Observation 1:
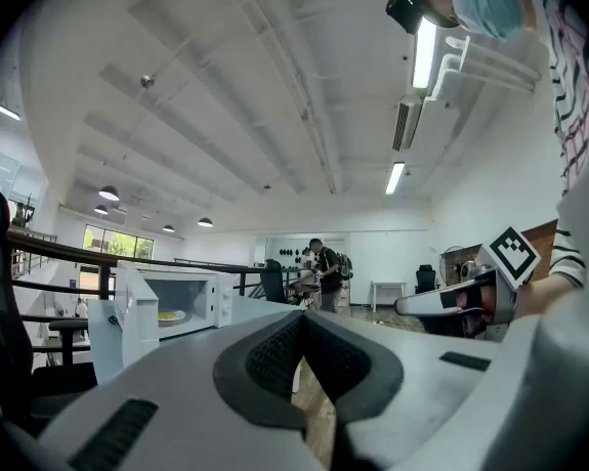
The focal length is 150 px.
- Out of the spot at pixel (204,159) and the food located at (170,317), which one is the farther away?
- the spot at pixel (204,159)
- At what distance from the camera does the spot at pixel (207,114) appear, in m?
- approx. 2.35 m
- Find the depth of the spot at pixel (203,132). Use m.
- approx. 2.81 m
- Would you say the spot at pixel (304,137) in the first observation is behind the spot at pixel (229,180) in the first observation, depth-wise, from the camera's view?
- no
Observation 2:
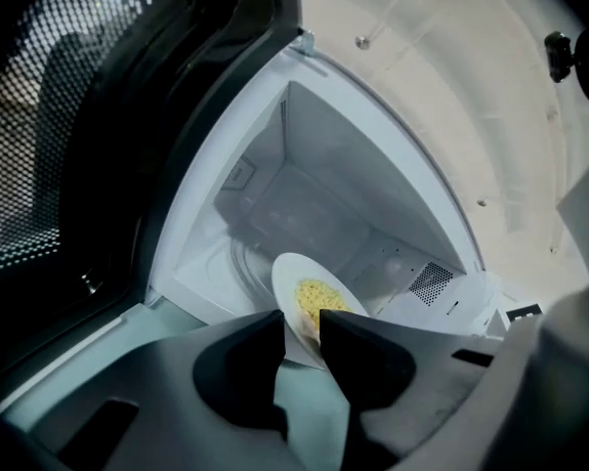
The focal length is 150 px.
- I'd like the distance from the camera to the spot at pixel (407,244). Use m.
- approx. 0.25 m
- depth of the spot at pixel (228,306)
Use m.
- approx. 0.14 m
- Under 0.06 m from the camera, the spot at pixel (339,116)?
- no
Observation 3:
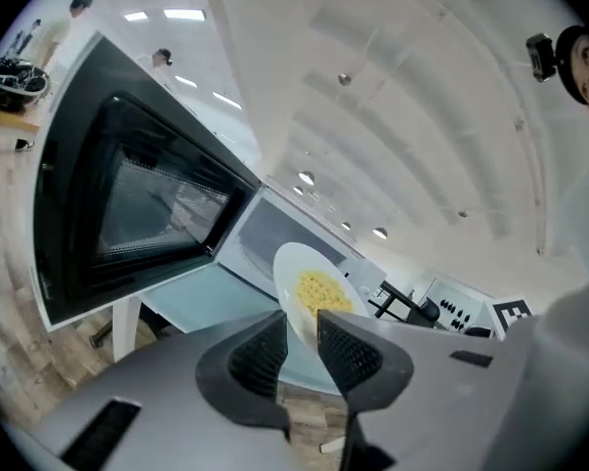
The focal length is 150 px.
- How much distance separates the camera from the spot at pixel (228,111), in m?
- approx. 3.76 m
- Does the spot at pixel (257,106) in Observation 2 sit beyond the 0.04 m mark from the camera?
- yes
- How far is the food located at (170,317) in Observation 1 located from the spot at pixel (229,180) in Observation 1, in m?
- approx. 4.99 m
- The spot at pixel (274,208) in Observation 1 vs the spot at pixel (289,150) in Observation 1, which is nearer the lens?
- the spot at pixel (289,150) in Observation 1
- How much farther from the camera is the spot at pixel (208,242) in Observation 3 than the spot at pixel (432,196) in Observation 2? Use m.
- 0.25 m
